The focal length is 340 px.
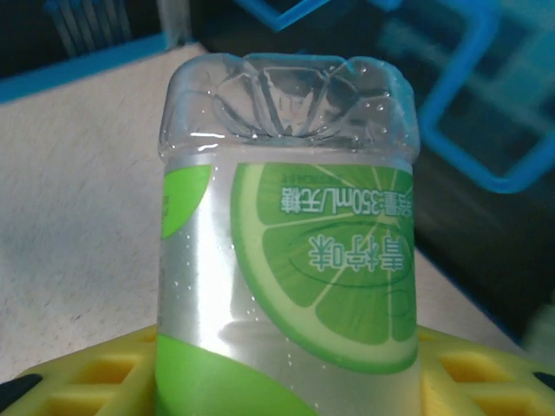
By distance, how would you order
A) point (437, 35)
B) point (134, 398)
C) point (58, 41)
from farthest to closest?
point (58, 41) → point (437, 35) → point (134, 398)

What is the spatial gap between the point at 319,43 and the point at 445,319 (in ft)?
1.33

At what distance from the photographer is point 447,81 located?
356 mm

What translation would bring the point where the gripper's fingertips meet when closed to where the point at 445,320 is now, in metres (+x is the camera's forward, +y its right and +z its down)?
(0.345, 0.215, 0.107)

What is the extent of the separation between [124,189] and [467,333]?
0.50 meters

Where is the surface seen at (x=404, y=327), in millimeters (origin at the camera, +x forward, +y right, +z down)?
(64, 24, 22)

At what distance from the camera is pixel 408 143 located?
0.07 m

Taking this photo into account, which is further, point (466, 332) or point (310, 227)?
point (466, 332)

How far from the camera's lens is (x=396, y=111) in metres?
0.07

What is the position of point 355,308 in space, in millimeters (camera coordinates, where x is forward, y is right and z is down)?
(61, 14, 17)

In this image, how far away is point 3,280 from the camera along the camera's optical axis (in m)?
0.40

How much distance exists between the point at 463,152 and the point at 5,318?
545 mm

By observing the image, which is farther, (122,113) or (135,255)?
(122,113)

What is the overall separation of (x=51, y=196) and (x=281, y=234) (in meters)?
0.51

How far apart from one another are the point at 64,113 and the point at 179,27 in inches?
12.05

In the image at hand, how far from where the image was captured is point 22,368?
350 mm

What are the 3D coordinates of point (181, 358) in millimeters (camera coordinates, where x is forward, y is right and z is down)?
(61, -18, 27)

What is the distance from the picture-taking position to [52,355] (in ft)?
1.18

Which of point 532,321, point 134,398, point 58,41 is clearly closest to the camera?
point 134,398

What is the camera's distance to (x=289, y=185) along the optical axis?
0.205ft

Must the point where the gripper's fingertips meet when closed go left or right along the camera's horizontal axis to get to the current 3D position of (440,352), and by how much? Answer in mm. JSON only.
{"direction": "right", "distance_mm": 32}

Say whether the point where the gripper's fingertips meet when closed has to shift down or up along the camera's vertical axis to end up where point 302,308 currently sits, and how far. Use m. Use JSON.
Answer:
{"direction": "up", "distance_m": 0.018}

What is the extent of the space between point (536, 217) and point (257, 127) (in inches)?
15.74

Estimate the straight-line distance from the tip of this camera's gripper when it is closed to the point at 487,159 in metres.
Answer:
0.36

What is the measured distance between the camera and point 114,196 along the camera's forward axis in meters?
0.48

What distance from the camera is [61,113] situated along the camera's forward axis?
546 mm

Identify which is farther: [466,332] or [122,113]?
[122,113]
